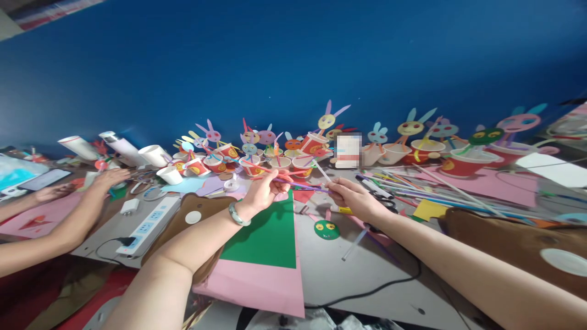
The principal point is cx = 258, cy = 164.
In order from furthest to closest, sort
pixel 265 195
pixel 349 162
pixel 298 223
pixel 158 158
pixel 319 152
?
pixel 158 158 → pixel 349 162 → pixel 319 152 → pixel 298 223 → pixel 265 195

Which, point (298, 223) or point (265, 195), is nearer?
point (265, 195)

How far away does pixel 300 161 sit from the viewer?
476 millimetres

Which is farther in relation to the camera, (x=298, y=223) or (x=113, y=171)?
(x=113, y=171)

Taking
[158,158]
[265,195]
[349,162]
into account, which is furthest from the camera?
[158,158]

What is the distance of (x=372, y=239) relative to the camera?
0.305 meters

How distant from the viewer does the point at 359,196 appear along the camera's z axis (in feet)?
0.856

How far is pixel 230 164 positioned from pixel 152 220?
339mm

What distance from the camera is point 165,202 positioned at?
459mm

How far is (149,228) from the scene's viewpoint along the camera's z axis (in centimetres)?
38.6

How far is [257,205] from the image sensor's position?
0.303 meters

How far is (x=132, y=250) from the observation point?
13.56 inches

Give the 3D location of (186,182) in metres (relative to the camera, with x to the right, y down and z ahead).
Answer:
(-0.282, 0.091, 0.572)

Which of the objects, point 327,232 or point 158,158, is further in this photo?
point 158,158

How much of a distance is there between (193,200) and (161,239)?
12.9 centimetres

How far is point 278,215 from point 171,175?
425 mm

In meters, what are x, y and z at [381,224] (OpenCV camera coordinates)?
(0.206, 0.133, 0.245)

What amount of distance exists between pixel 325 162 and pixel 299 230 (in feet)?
1.086

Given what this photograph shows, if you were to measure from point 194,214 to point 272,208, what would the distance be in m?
0.203

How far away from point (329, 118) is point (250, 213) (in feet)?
1.304

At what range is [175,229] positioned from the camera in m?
0.360

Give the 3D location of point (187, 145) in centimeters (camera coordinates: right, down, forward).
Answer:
(-26.3, -9.3, 54.2)

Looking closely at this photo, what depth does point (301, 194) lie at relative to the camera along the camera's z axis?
42.9 centimetres
